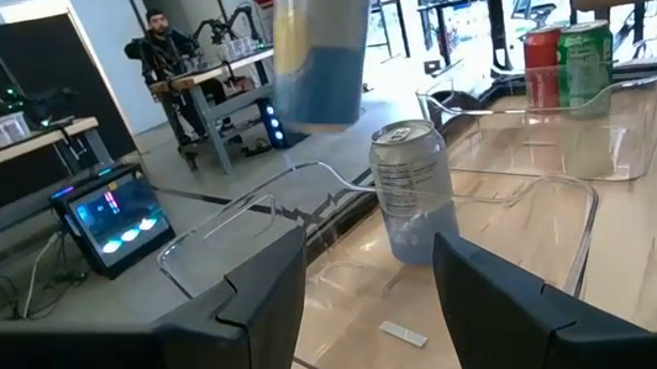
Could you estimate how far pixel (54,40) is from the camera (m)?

3.93 m or so.

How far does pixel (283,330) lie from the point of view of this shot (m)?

The depth is 0.08 m.

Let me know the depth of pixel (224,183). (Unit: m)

Roughly 3.65 m.

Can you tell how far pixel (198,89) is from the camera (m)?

3.56 m or so.

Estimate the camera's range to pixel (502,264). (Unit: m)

Somewhere near 0.08 m.

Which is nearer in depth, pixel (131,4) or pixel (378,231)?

Going with pixel (378,231).

